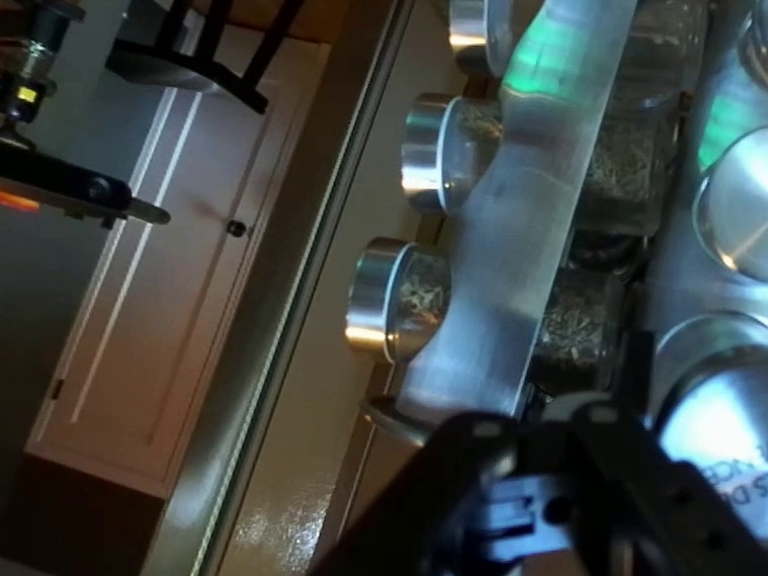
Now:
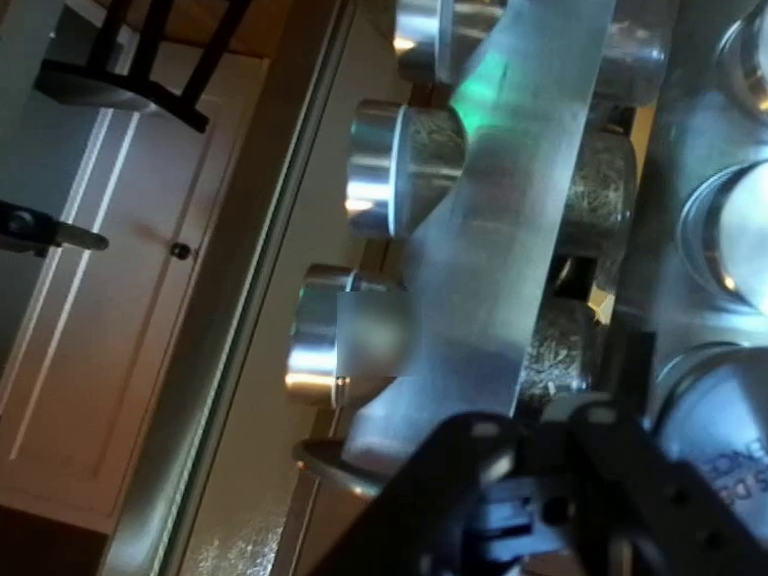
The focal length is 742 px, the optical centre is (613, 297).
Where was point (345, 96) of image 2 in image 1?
[404, 78]
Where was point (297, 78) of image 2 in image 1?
[359, 59]
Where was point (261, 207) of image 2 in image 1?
[320, 184]
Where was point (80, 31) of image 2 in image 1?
[149, 15]
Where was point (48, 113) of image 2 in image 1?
[116, 91]
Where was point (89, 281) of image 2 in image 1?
[150, 255]
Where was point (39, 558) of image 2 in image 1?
[96, 518]
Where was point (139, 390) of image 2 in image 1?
[192, 361]
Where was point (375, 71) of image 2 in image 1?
[434, 54]
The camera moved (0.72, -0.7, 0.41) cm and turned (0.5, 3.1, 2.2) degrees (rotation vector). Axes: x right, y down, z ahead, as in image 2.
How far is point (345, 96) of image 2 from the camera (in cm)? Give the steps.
Match in image 1: (404, 78)
Lens distortion: small
Without the rotation = (404, 78) rotated by (-0.5, -3.1, -2.2) degrees = (352, 90)
Disparity in x = 352 - 345 = 7 px, too small to triangulate
Depth: about 83.2 cm
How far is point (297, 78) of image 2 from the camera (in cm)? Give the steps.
Match in image 1: (359, 59)
Lens distortion: small
Without the rotation = (359, 59) rotated by (-0.5, -3.1, -2.2) degrees = (305, 72)
Disparity in x = 305 - 297 = 8 px, too small to triangulate
Depth: about 86.0 cm
